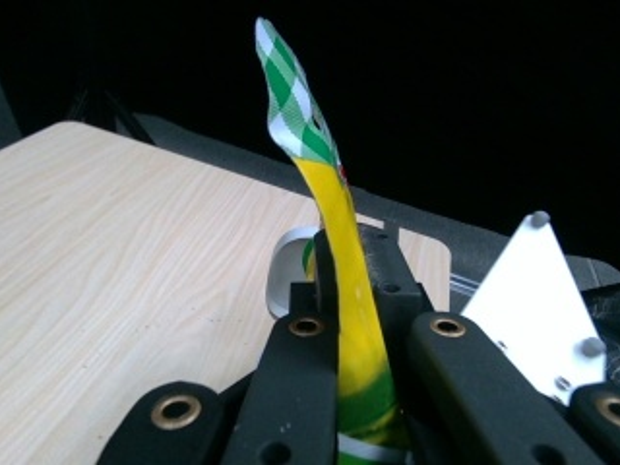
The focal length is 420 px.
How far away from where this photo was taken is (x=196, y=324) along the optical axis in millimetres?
399

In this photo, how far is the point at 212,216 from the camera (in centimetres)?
52.7

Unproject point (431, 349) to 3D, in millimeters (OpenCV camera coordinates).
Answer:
(19, 19, 66)

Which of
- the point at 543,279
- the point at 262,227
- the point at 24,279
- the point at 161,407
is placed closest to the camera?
the point at 161,407

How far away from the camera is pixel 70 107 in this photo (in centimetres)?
150.7

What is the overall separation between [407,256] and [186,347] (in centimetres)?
29.4

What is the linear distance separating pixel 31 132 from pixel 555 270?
1731 millimetres

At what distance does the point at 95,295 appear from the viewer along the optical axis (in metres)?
0.403

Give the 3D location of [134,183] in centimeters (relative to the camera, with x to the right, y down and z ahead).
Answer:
(-22.8, -6.4, 54.8)

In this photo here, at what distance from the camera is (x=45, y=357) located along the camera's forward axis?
0.346 metres

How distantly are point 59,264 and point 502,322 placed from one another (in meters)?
0.423

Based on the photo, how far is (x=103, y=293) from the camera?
406 millimetres

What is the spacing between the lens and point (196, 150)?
170.6 centimetres

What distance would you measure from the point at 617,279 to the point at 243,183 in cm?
179.1

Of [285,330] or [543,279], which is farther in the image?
[543,279]

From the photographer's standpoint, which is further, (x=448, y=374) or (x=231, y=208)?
(x=231, y=208)

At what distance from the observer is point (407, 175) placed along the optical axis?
4.665 feet
